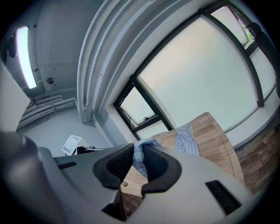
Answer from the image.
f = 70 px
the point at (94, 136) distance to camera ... 179 centimetres
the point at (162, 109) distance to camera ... 113 centimetres
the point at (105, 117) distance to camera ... 169 centimetres
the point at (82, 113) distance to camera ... 141 centimetres
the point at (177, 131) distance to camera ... 63 centimetres
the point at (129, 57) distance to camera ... 76 centimetres
